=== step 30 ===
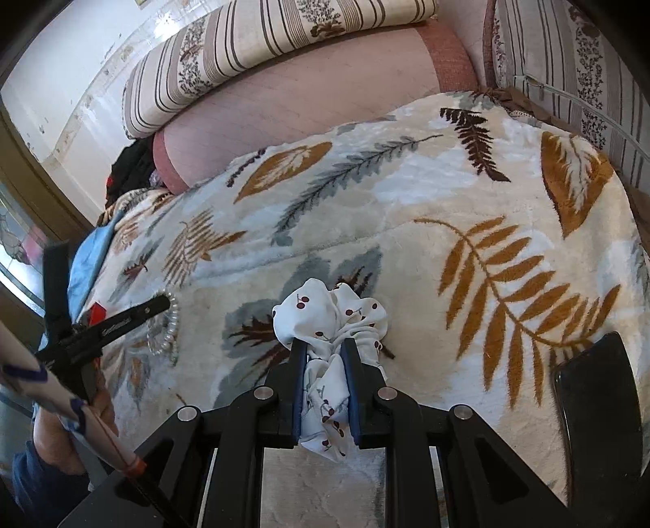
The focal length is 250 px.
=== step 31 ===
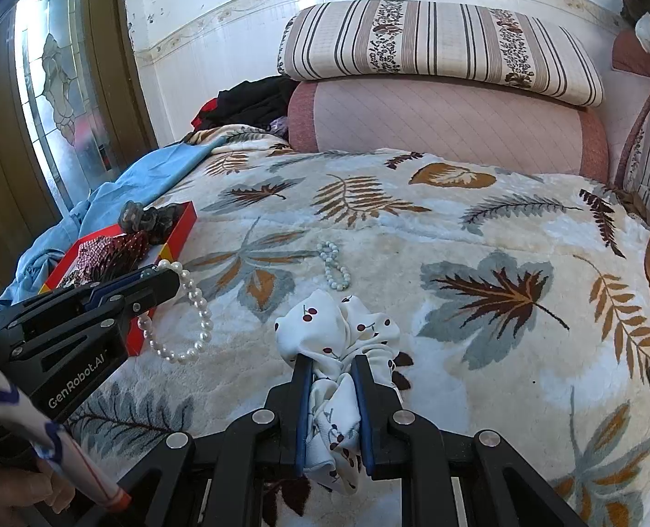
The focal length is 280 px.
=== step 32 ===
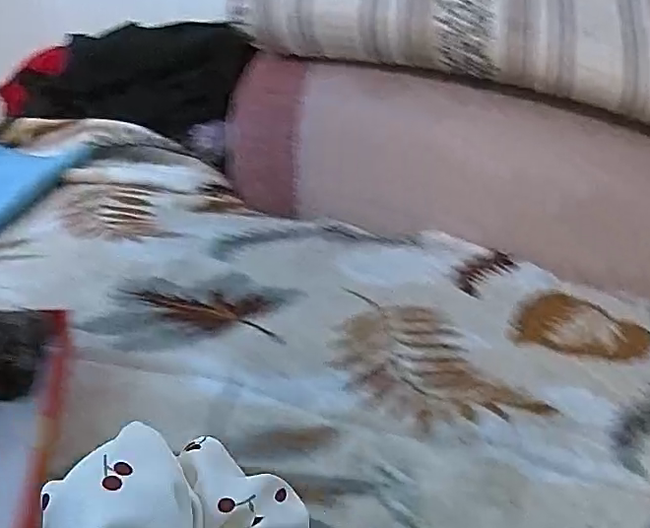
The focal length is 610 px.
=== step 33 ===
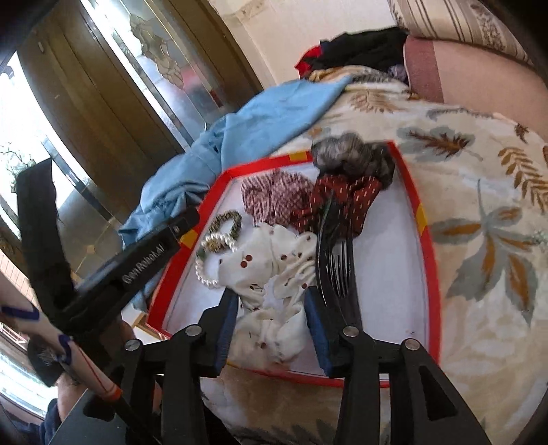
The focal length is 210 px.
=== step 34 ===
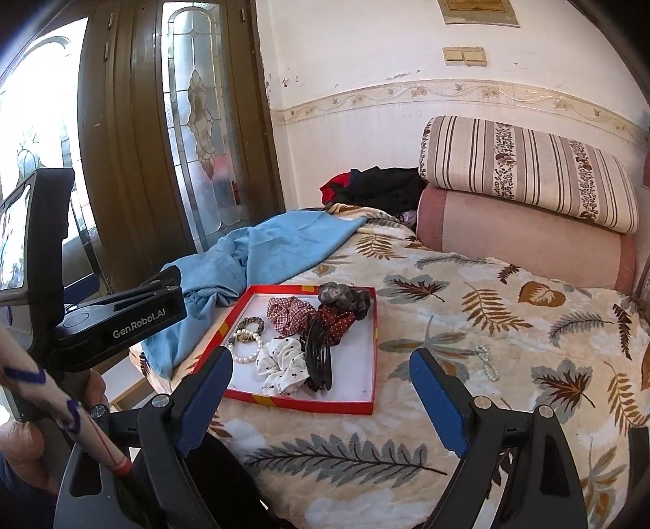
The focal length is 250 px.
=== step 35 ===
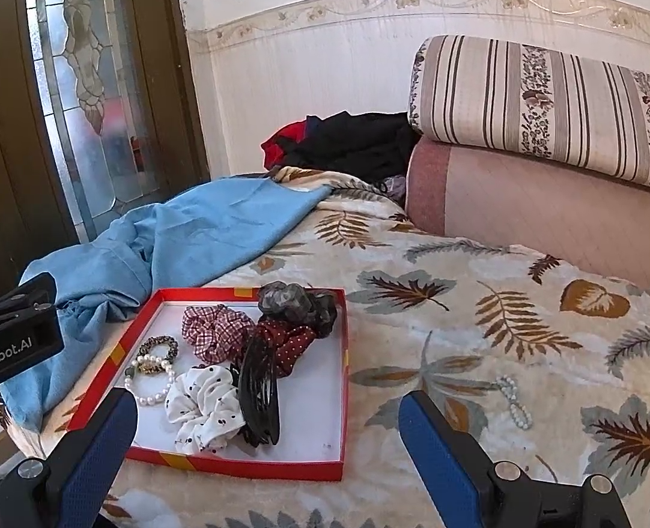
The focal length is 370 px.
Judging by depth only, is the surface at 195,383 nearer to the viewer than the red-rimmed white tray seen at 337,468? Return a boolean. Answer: false
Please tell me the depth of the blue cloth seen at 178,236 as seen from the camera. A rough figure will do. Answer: 26 inches
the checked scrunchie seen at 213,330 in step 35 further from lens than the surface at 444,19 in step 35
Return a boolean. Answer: false
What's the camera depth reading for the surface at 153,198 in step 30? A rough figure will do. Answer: 22 inches
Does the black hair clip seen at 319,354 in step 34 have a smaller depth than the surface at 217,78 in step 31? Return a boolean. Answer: true
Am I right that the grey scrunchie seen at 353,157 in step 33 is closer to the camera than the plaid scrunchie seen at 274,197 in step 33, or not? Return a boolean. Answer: true
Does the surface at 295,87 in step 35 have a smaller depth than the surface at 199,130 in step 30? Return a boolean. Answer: false
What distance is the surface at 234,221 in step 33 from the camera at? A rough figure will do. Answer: 10 inches
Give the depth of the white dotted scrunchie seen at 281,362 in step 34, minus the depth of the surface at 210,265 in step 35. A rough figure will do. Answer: -10 inches
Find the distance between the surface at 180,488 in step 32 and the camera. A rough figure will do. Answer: 4 inches
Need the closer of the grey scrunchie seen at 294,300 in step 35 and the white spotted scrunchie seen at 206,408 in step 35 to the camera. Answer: the white spotted scrunchie
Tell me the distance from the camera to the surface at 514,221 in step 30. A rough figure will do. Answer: 6 inches
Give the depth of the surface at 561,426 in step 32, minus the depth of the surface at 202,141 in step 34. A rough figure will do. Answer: -23 inches
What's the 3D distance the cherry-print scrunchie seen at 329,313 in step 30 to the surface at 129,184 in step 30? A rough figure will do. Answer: 34 inches
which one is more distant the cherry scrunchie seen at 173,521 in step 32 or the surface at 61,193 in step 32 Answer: the surface at 61,193 in step 32
